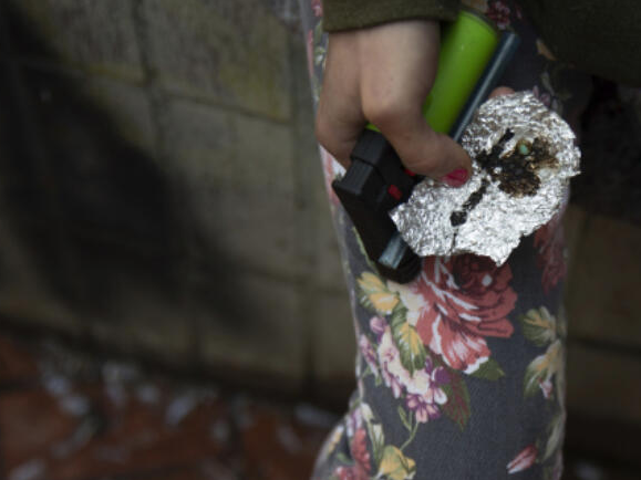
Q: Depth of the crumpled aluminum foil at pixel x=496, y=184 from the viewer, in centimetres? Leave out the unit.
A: 94.5
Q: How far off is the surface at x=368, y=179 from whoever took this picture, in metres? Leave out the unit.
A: 0.903
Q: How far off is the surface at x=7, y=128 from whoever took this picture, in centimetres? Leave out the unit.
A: 129.8
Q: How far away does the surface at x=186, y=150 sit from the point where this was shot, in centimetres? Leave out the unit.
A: 126.1
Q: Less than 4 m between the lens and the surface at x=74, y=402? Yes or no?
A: yes
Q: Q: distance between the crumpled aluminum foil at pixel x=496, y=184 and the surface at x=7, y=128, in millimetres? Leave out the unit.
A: 532
